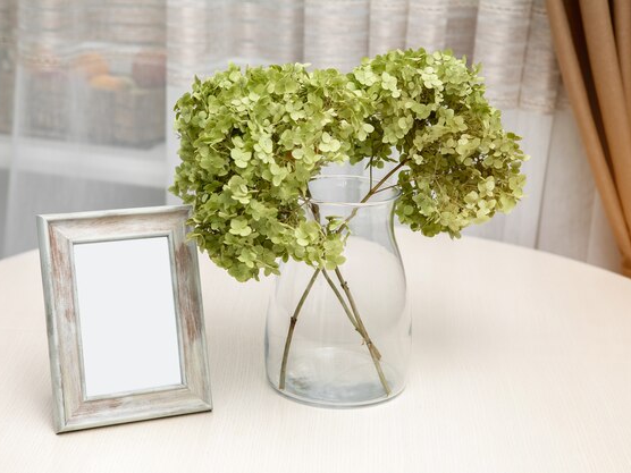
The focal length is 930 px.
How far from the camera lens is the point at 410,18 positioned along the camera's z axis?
155 cm

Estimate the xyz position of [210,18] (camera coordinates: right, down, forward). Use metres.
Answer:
(-0.19, -0.40, 1.73)

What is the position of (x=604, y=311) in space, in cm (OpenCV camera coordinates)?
(36, 9, 117)

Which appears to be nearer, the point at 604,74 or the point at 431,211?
the point at 431,211

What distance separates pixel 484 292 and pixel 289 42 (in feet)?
2.30

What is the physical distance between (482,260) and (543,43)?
411 millimetres

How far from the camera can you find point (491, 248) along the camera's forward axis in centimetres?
141

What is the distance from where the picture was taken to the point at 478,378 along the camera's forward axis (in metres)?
0.98

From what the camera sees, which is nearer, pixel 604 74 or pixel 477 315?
pixel 477 315

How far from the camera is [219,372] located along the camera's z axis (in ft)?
3.18

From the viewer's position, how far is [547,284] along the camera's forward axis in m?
1.26

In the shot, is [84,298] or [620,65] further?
[620,65]

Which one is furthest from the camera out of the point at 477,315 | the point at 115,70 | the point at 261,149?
the point at 115,70

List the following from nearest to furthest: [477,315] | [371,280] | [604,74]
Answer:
[371,280], [477,315], [604,74]

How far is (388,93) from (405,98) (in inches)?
0.7

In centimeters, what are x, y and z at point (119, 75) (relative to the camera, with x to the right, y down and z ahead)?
(-39, -32, 188)

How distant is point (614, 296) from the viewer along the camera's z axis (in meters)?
1.22

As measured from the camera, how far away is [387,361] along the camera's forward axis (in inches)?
36.5

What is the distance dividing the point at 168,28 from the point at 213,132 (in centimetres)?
102

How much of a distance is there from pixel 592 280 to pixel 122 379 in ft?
2.31

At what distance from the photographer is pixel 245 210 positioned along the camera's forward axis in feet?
2.54

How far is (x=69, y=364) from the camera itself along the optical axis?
0.84 m

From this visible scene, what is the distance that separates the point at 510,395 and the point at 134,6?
1.20 m
